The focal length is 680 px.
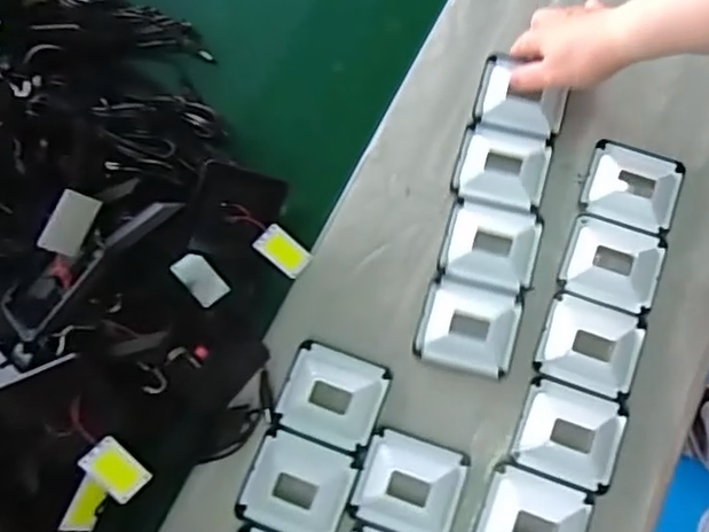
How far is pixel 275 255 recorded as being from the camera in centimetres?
59.3

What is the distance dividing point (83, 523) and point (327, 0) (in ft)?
1.556

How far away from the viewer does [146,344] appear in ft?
1.787

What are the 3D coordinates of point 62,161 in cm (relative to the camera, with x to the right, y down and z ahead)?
(-23.5, -9.2, 62.2)

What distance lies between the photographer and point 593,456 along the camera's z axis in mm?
512

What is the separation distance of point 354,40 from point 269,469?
1.230ft

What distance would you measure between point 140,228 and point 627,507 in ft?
1.434

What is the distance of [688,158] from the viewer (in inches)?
21.48

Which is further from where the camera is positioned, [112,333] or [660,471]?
[112,333]

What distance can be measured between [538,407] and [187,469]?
28.0cm

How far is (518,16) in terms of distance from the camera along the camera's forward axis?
59.8 centimetres

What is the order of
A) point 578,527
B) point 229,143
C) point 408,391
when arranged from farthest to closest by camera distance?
point 229,143
point 408,391
point 578,527

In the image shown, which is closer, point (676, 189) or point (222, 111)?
point (676, 189)

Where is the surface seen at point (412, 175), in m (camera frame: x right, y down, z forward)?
(0.053, -0.080, 0.598)

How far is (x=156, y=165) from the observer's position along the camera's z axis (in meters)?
0.626

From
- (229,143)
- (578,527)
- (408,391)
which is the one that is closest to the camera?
(578,527)

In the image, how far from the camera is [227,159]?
2.115 feet

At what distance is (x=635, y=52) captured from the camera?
439 mm

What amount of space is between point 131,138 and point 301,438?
11.65 inches

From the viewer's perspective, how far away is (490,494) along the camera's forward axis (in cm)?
53.2

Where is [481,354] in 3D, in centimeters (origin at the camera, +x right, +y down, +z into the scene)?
(10.4, 7.0, 54.9)

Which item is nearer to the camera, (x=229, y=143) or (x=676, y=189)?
(x=676, y=189)

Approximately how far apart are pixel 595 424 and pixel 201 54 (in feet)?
1.596
